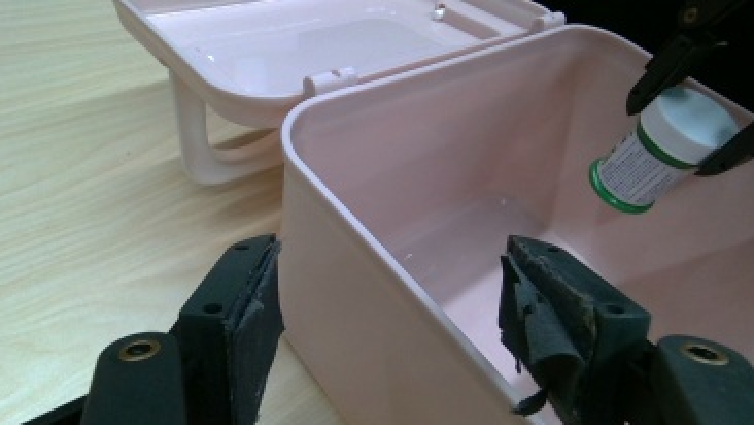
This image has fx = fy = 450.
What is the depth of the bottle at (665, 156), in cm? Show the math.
True span ≈ 3.3 cm
Opposite edges: (637, 128), (685, 176)
Apparent span = √((685 - 637)² + (176 - 128)²) = 68 px
Depth = focal length × true span / apparent span = 450 × 3.3 / 68 = 21.8 cm
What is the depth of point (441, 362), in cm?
12.6
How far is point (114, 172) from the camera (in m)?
0.286
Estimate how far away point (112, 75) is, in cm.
34.4
